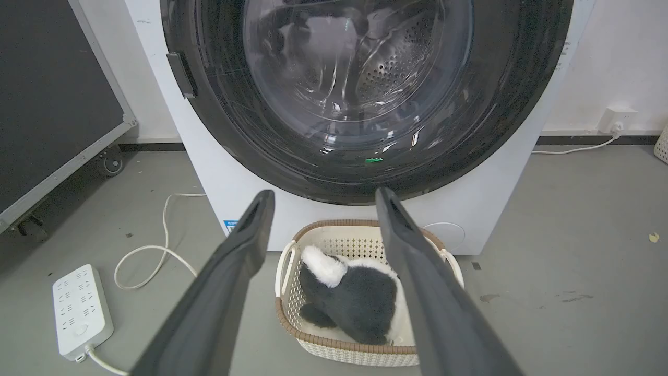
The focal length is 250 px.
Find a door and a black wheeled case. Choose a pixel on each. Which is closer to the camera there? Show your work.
Door: at (365, 131), depth ≈ 43.3 cm
Black wheeled case: at (52, 104), depth ≈ 75.0 cm
Compare the depths: 43.3 < 75.0
Closer to the camera: door
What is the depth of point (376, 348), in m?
0.351
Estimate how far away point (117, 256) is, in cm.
70.6
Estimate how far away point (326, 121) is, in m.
0.440
